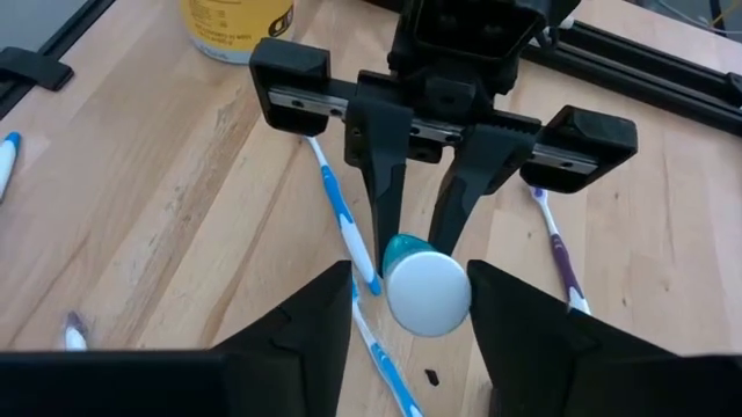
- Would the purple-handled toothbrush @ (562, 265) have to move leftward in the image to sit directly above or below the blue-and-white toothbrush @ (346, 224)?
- Yes
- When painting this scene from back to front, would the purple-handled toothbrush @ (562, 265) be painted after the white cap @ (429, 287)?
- No
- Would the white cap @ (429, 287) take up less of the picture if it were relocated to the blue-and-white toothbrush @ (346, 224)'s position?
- Yes
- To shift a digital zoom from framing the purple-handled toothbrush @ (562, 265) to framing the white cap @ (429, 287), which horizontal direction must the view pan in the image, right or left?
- Left
